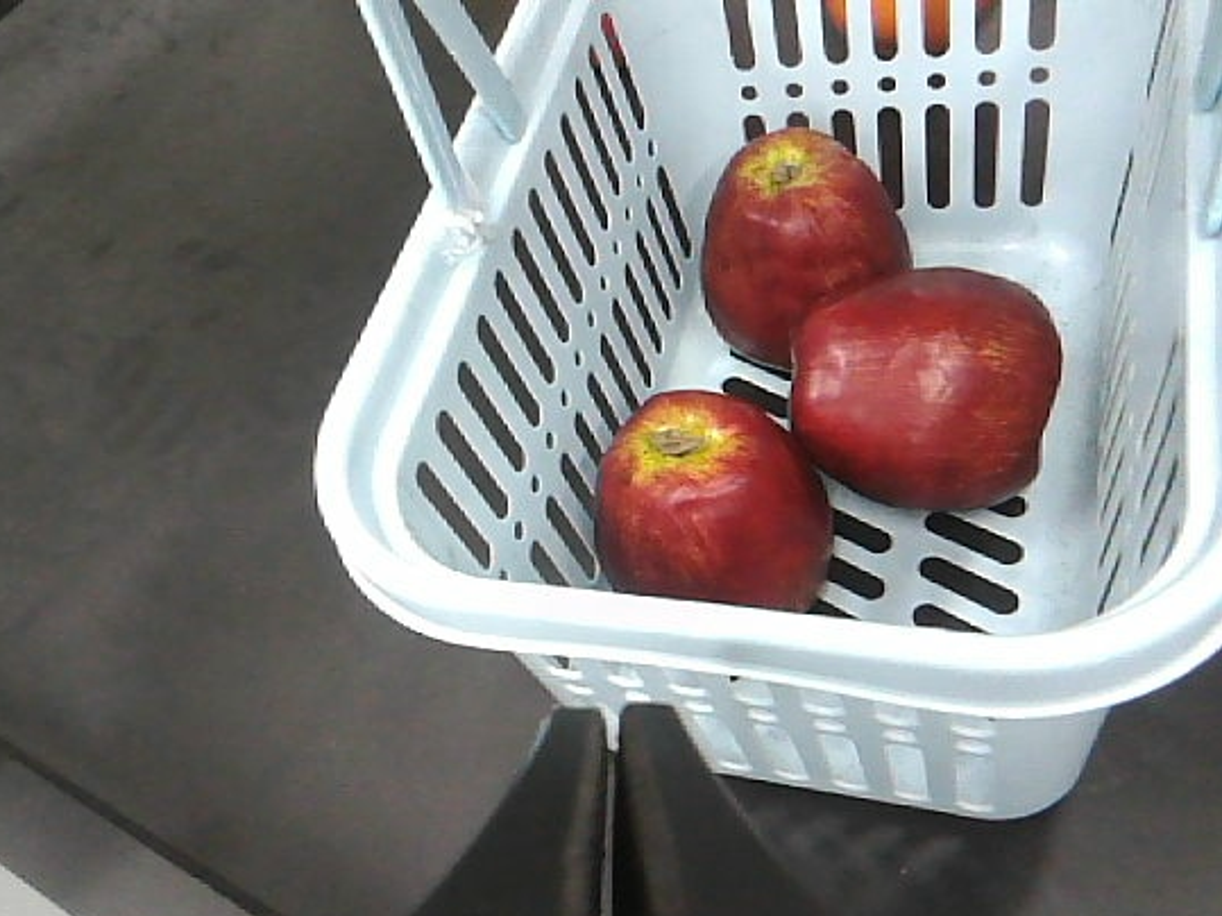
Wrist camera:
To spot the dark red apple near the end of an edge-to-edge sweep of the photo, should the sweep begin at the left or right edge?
Left.
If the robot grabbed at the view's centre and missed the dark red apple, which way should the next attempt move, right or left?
Right.
